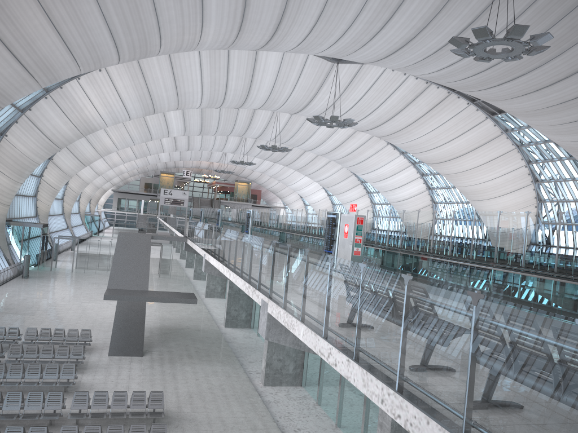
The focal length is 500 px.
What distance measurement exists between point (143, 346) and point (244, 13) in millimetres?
16526

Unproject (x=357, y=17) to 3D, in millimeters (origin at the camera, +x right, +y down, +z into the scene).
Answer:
(3505, -10168, 25581)

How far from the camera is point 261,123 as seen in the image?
60.4m

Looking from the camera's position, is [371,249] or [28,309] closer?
[371,249]

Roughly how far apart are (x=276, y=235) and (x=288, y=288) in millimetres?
19389

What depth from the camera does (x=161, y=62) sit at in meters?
37.0

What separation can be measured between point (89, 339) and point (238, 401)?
8154 mm

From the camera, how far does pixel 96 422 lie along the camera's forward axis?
48.1ft

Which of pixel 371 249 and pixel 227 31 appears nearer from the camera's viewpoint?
pixel 371 249

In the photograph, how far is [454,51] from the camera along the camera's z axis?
21467 millimetres

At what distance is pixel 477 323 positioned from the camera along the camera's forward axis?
353 centimetres

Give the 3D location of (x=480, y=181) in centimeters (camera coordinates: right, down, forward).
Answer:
(1926, -355, 5032)

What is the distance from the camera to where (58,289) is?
117 ft

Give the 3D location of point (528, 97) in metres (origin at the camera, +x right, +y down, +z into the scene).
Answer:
(15.40, -7.64, 32.17)

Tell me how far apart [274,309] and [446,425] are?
5.21 metres

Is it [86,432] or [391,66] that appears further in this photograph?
[391,66]

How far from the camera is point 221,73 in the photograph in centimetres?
3945

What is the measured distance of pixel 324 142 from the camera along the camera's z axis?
63.6 metres

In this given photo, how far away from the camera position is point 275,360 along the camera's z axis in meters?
19.6

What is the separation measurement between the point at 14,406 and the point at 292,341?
9.47 m

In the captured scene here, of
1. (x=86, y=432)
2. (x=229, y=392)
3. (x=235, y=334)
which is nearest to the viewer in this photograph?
(x=86, y=432)

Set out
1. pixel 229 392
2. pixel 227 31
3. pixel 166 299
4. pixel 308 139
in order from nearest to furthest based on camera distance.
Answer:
1. pixel 229 392
2. pixel 166 299
3. pixel 227 31
4. pixel 308 139

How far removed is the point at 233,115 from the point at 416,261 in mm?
48001
